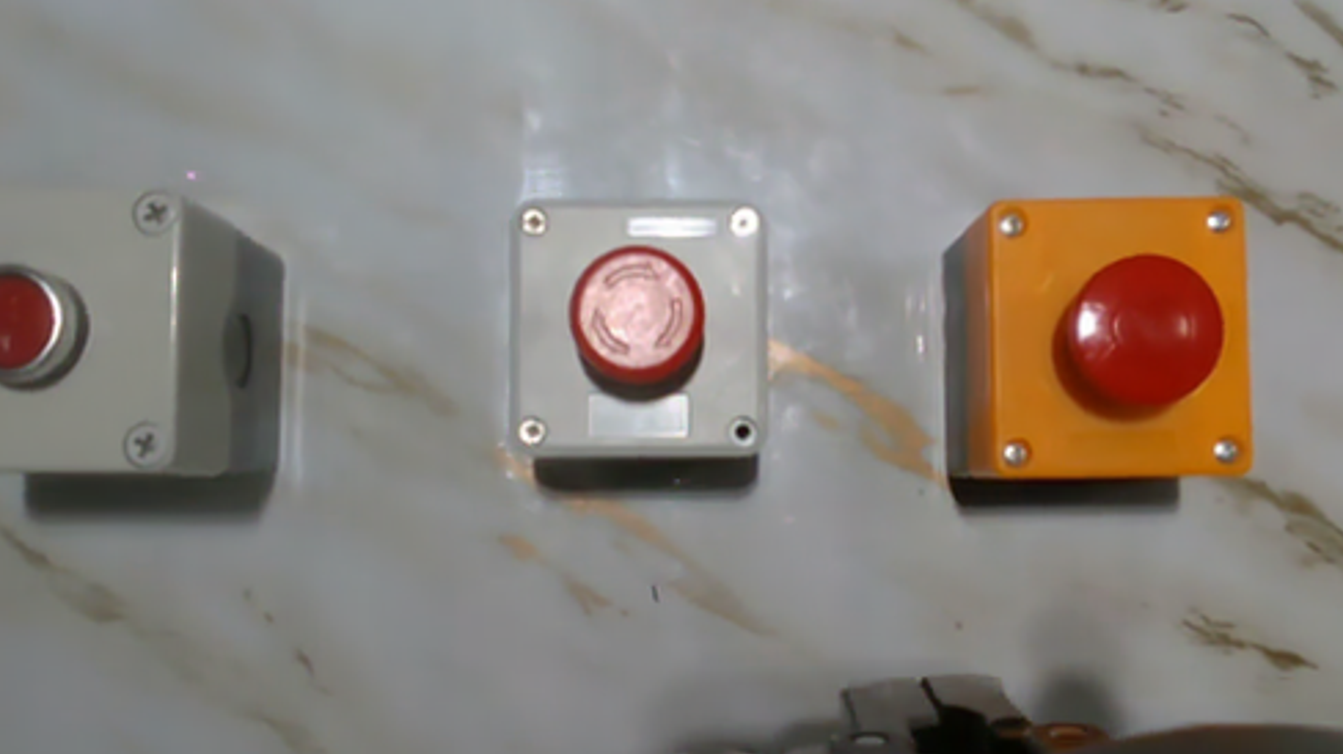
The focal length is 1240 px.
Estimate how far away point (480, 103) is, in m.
0.41
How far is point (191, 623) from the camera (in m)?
0.40
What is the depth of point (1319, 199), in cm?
41.8
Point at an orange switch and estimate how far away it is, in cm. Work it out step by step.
Position in the image: (1096, 284)
Opposite edges: (951, 341), (1245, 336)
Size in the image = sqrt((1245 - 951)**2 + (341 - 336)**2) = 294 px
Physical size ~ 8.3 cm
Distance from the camera = focal length * physical size / size in the image = 1240 * 8.3 / 294 = 35.0 cm
